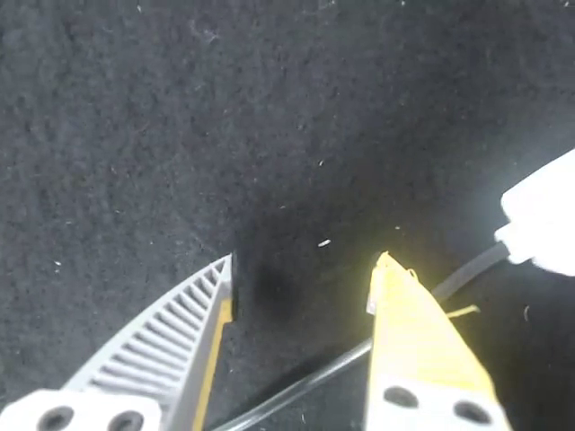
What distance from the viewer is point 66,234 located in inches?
5.10

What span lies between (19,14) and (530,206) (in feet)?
0.555

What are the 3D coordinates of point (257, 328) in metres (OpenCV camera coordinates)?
(-0.006, 0.038, 0.130)

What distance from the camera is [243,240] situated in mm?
129

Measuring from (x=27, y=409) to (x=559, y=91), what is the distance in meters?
0.158

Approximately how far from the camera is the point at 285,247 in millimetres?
129

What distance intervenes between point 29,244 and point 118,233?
28 millimetres

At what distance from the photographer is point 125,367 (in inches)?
3.20

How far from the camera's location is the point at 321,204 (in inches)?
5.07

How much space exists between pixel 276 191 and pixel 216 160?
0.070 feet

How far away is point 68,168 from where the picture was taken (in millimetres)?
129

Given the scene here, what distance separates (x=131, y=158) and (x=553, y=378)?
5.90 inches

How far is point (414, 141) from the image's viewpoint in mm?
128

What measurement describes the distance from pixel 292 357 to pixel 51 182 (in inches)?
3.70

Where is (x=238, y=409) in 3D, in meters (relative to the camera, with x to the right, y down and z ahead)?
(-0.012, 0.063, 0.130)

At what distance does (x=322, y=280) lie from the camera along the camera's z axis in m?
0.129

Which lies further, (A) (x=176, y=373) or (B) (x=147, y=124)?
(B) (x=147, y=124)

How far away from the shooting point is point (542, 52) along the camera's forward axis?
0.127m

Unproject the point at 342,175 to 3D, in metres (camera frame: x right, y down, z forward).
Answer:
(0.021, -0.011, 0.129)

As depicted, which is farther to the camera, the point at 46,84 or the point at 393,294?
the point at 46,84

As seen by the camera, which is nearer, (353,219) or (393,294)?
(393,294)
